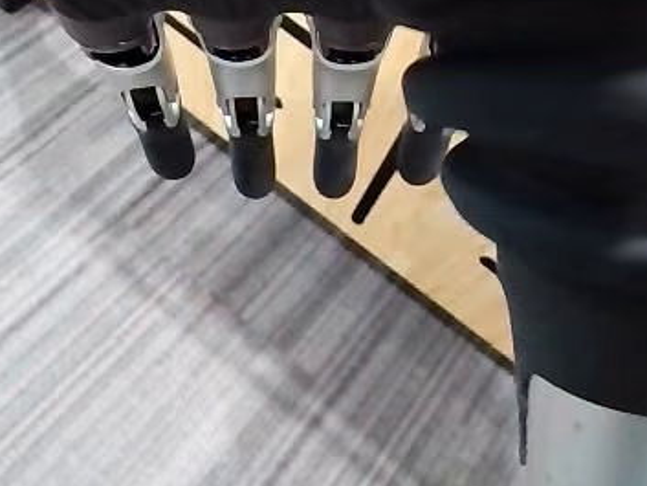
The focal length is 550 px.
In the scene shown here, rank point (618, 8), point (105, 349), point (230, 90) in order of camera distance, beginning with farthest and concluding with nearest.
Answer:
1. point (105, 349)
2. point (230, 90)
3. point (618, 8)

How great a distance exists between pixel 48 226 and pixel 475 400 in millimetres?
526

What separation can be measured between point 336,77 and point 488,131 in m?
0.094

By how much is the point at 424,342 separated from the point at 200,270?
0.904ft

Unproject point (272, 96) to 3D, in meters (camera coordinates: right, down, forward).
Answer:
(-0.015, -0.041, 0.168)

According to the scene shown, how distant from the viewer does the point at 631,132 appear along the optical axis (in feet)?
0.181

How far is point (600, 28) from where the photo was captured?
53 mm

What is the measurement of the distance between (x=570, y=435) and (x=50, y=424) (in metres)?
0.558

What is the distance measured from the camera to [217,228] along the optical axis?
26.15 inches

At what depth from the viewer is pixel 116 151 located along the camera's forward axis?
0.684m

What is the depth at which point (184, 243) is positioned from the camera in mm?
647

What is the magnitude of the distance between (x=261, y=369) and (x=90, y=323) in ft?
0.619

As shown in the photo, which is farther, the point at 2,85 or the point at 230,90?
the point at 2,85

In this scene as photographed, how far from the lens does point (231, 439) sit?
1.828 ft

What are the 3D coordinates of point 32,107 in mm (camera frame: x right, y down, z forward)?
(-349, -159, 689)

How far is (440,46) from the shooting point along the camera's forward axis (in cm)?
6.8

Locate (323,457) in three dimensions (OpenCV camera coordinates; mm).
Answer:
(0, 229, 568)

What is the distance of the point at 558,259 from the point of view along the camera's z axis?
7.2 centimetres

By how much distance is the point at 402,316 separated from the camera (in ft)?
2.174

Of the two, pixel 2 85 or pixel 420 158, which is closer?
pixel 420 158

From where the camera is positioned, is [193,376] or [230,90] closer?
[230,90]

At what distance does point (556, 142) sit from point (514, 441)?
0.643 m

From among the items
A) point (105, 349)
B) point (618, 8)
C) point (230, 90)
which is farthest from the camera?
point (105, 349)
